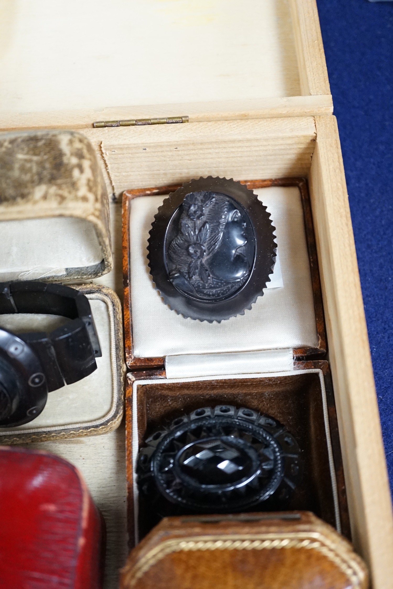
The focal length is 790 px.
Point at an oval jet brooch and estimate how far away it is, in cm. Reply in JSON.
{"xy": [211, 249], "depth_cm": 30.1}
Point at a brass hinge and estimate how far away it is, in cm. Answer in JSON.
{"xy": [141, 121], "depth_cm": 30.7}
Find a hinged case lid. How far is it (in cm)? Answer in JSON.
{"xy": [241, 332], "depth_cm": 31.2}
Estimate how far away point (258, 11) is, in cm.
35.0
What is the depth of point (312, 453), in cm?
30.3
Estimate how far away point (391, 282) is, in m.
0.392
